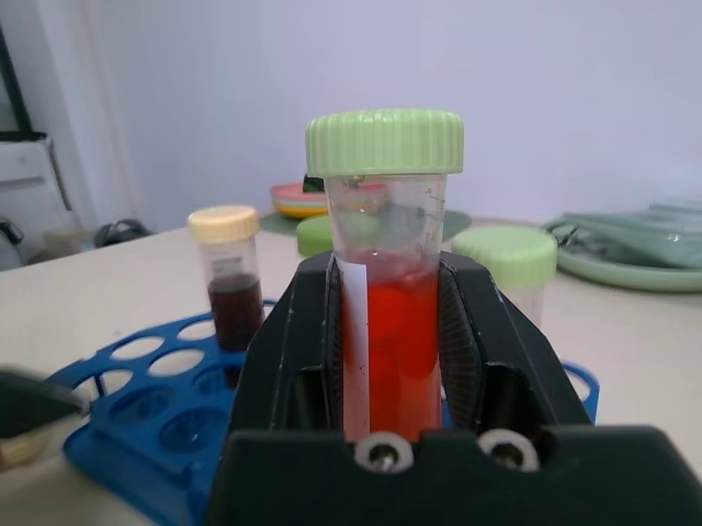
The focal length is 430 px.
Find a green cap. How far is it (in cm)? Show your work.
Pixel: (371, 141)
Opposite edges: (306, 144), (463, 140)
Size in the image = √((463 − 306)² + (144 − 140)²) = 157 px
Real size ≈ 3.0 cm
Depth = focal length × real size / size in the image = 430 × 3.0 / 157 = 8.2 cm
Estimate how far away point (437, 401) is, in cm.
10.0
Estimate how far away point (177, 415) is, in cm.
18.0
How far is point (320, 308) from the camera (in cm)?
7.6
